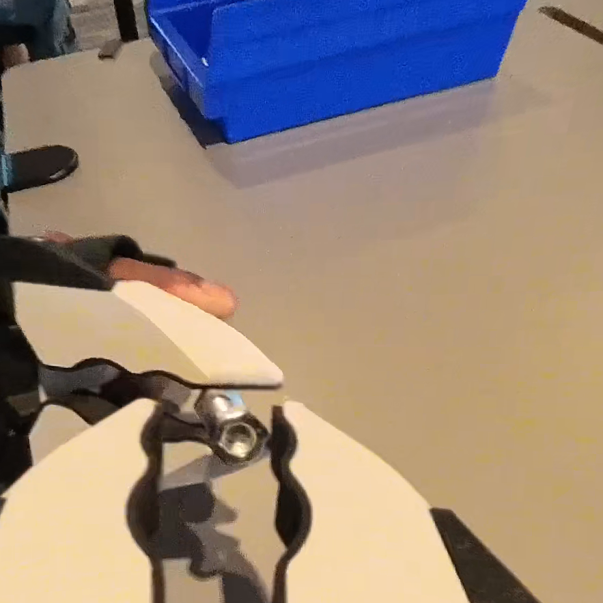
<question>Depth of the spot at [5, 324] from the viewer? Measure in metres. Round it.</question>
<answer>0.18 m</answer>
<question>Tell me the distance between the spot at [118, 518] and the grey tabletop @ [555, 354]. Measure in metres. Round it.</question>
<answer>0.31 m</answer>
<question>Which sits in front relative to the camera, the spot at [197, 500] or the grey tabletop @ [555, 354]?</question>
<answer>the spot at [197, 500]</answer>
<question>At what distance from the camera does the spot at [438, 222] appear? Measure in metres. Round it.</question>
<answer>0.44 m</answer>
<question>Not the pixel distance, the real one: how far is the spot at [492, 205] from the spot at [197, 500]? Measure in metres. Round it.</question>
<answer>0.31 m</answer>
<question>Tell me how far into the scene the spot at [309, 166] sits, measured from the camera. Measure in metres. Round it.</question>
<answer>0.50 m</answer>
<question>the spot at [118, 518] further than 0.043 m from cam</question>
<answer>yes</answer>
